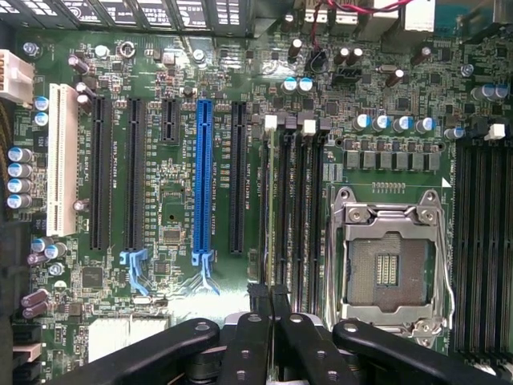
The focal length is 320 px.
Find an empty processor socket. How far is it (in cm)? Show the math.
Location: (389, 261)
Edges: (328, 264), (445, 268)
Apparent size = sqrt((445 - 328)**2 + (268 - 264)**2) = 117 px
Real size ~ 7.7 cm
Distance from the camera = focal length * real size / apparent size = 320 * 7.7 / 117 = 21.1 cm
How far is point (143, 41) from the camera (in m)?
0.192
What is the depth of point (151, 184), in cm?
19.3
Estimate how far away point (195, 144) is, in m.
0.195
